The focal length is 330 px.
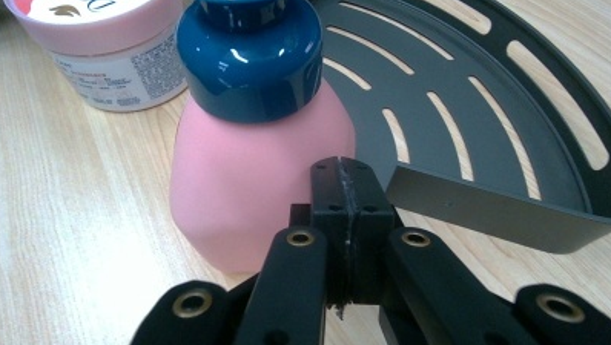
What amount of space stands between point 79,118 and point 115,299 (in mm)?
137

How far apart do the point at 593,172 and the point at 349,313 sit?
170 millimetres

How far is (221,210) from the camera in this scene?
0.109 m

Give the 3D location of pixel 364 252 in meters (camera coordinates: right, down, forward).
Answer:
(0.014, 0.019, 0.080)

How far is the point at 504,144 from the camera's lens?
0.226 metres

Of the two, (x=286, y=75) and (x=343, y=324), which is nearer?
(x=286, y=75)

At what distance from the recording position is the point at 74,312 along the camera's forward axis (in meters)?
0.166

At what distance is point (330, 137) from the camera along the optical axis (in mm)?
111

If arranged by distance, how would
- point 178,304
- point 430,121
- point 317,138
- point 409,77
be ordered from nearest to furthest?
point 178,304 < point 317,138 < point 430,121 < point 409,77

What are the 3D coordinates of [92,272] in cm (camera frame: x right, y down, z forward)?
(-11.3, 5.3, 17.7)

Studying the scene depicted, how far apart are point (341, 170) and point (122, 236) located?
147mm

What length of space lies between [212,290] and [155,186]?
0.535 ft

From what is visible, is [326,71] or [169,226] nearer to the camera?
[169,226]

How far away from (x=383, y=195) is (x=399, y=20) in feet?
0.864

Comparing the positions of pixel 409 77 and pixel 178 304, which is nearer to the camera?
pixel 178 304

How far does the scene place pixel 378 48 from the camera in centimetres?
28.0

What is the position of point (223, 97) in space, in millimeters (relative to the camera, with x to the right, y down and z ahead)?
(-20, -18, 81)

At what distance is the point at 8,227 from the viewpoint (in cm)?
18.9

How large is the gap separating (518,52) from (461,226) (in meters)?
0.178

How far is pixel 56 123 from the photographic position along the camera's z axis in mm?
231

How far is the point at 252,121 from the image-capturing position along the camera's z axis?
87 mm

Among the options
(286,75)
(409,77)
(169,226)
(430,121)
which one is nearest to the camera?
(286,75)

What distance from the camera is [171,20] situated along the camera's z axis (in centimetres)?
21.4
